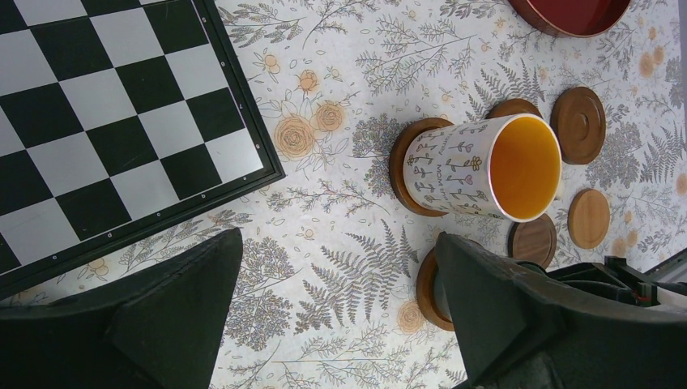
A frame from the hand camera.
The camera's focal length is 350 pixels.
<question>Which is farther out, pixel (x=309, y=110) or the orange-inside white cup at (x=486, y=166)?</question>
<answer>Pixel (x=309, y=110).</answer>
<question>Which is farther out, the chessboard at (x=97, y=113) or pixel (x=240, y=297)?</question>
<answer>Pixel (x=240, y=297).</answer>
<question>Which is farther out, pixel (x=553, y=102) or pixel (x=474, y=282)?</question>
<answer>Pixel (x=553, y=102).</answer>
